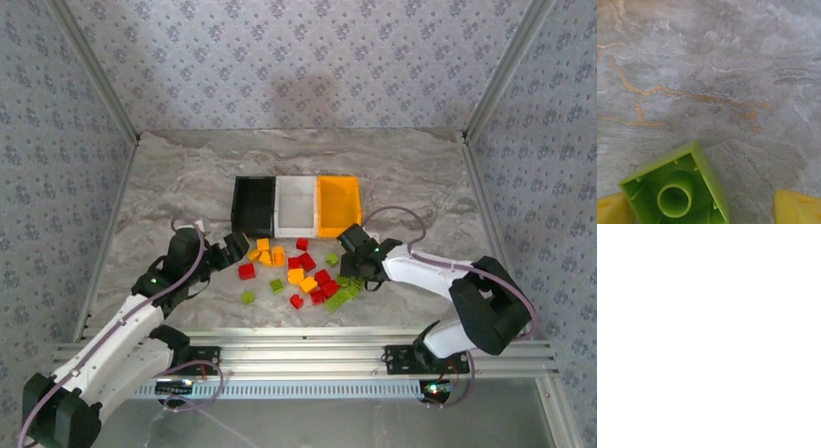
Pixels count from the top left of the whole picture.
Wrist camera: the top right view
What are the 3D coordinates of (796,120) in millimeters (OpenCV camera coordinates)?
(39, 4, 101)

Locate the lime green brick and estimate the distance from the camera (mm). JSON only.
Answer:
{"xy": [675, 203], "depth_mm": 92}

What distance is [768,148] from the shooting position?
0.10 m

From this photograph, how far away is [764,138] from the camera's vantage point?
102 mm

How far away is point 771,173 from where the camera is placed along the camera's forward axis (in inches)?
4.04

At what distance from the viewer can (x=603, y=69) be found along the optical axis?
0.336ft

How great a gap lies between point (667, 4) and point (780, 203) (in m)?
0.10

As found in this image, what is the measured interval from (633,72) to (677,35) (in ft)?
0.09

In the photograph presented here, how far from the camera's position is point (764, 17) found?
9.8 centimetres

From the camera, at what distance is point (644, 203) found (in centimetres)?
9.1

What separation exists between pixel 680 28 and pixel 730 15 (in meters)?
0.02

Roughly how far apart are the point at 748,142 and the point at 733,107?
0.057 feet

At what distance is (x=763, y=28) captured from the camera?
0.10 meters

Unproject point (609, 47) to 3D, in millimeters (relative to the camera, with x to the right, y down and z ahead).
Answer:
(-46, -30, 102)

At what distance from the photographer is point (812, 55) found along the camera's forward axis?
99 mm
